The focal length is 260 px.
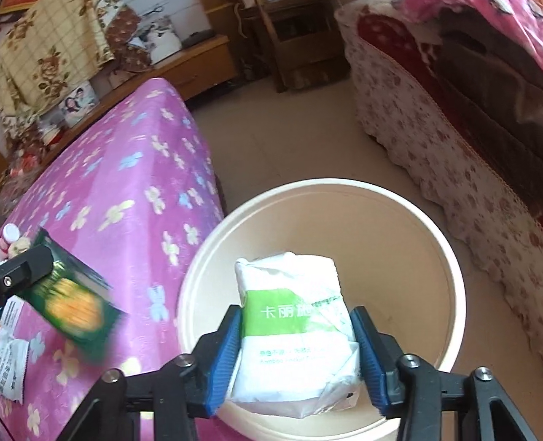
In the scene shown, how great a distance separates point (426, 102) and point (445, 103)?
0.090 m

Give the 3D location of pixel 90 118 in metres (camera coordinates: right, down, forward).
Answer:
(-1.039, -0.601, 1.132)

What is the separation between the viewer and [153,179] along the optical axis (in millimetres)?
298

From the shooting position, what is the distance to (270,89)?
1373 millimetres

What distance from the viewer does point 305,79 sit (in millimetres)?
1179

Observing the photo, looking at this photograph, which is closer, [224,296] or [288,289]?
[288,289]

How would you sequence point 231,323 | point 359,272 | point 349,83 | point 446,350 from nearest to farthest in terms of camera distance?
point 231,323 → point 446,350 → point 359,272 → point 349,83

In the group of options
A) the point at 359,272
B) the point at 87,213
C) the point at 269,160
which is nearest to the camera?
the point at 87,213

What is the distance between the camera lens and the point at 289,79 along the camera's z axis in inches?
46.47

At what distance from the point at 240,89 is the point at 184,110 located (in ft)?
3.370

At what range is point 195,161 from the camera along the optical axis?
54.2 cm

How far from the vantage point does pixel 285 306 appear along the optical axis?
4.15 inches

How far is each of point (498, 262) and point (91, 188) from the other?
745 mm

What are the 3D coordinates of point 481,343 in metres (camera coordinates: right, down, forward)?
(0.448, 0.257, 0.371)

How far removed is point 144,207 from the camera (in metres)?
0.246

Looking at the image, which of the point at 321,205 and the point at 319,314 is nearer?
the point at 319,314

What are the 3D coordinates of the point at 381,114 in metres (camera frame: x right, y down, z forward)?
(0.307, -0.309, 0.651)

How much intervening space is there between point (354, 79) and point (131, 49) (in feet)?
4.025

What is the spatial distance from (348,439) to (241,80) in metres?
1.782

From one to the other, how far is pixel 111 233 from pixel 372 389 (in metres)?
0.239

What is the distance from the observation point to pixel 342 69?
1.181 metres

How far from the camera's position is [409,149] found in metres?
0.593
